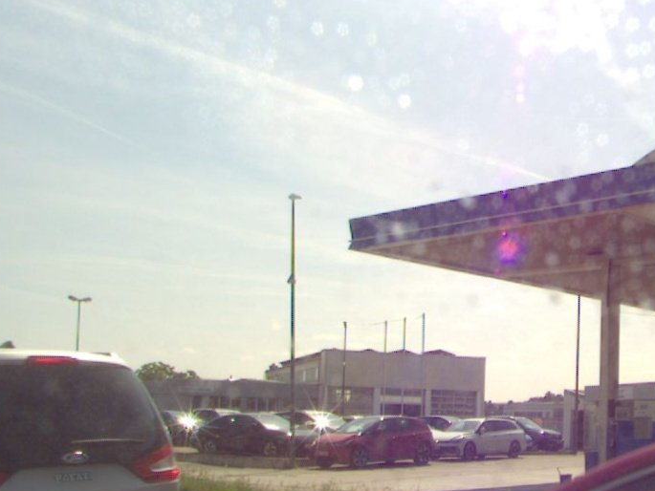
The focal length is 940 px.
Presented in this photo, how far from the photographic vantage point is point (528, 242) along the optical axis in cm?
1965

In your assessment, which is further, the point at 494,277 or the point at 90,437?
the point at 494,277

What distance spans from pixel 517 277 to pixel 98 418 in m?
19.1

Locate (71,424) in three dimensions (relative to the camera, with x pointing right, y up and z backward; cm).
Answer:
(-174, -121, -676)

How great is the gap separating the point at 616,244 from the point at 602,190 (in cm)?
337

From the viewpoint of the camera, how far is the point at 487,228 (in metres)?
18.3

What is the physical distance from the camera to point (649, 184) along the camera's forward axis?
15.6m

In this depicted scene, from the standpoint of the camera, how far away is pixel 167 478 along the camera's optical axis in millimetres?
5762

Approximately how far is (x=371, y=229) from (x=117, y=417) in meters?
15.0

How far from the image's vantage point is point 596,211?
16.4 metres

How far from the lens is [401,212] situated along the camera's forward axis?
20203mm

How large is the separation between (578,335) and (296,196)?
17557 millimetres

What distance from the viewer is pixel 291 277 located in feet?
99.5

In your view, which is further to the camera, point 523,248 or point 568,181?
point 523,248

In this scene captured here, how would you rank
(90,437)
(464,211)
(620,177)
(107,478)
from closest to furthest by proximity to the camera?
(107,478)
(90,437)
(620,177)
(464,211)

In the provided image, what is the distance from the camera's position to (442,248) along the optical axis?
21027mm

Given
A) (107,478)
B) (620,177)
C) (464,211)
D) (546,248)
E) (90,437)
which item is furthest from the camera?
(546,248)

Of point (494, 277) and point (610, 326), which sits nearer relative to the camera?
point (610, 326)

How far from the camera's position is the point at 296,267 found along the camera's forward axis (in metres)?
30.3

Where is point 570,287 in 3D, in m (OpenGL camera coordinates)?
(6.79, -1.05, -25.60)

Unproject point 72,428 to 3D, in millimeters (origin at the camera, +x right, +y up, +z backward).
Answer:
(-1758, -1244, -6823)

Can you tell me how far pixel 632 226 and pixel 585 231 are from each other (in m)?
0.98

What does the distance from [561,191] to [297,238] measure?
14347mm
